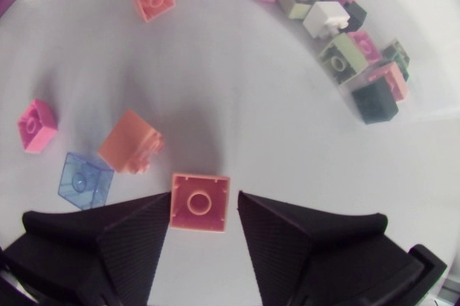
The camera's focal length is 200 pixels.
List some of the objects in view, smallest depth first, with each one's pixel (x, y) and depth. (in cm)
1. pink toy brick: [129, 147], 9.8 cm
2. transparent blue toy brick: [85, 182], 10.5 cm
3. white toy brick: [324, 20], 10.8 cm
4. pink toy brick: [198, 202], 11.1 cm
5. light green toy brick: [342, 57], 11.3 cm

